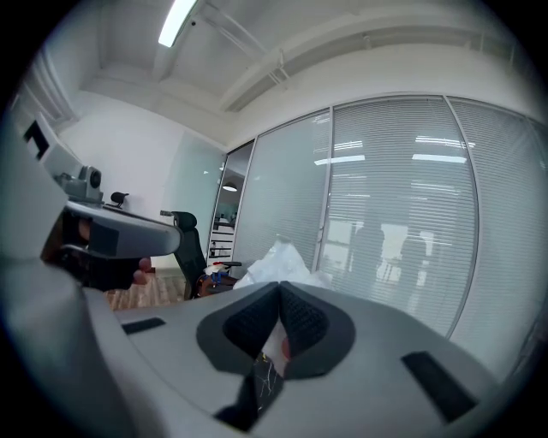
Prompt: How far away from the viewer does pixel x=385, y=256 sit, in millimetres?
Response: 624

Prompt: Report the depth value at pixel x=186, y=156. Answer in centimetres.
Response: 168.0

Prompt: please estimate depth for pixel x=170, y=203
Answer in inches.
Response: 63.1

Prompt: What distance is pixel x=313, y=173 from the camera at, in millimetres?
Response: 1033

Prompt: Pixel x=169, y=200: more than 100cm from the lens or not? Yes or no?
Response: yes

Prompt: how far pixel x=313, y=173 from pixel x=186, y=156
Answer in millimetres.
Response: 1966

